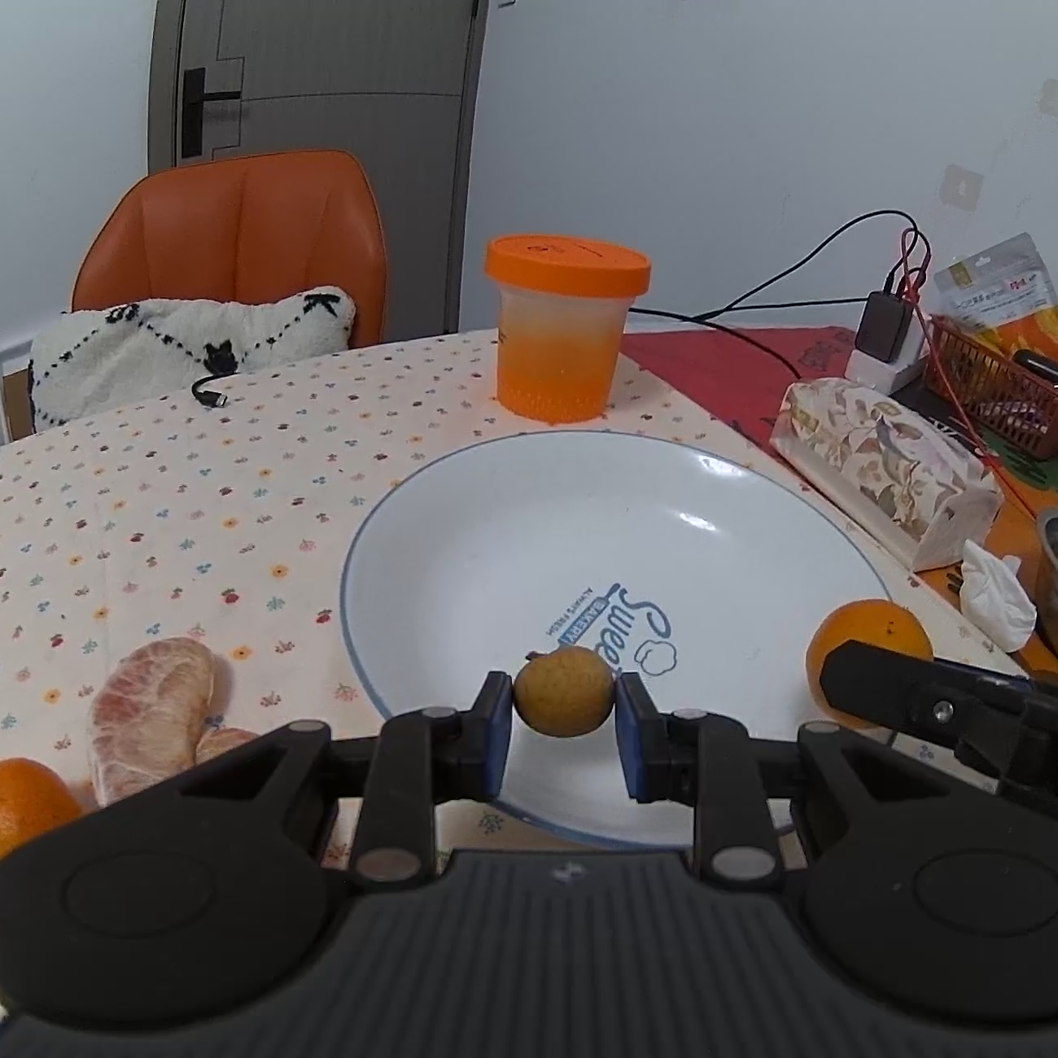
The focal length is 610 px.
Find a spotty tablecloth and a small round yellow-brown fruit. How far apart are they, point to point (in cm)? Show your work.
Spotty tablecloth: pixel (85, 505), depth ≈ 26.2 cm
Small round yellow-brown fruit: pixel (563, 690), depth ≈ 14.5 cm
Difference in the image plane ≈ 27.7 cm
Depth difference = 26.2 − 14.5 = 11.7 cm
Straight-line distance = √(difference in the image plane² + depth difference²) = √(27.7² + 11.7²) = 30.1 cm
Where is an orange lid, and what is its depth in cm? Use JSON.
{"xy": [568, 268], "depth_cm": 31.7}
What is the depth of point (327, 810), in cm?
8.7
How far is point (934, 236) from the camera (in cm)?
62.4
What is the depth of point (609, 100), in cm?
100.7
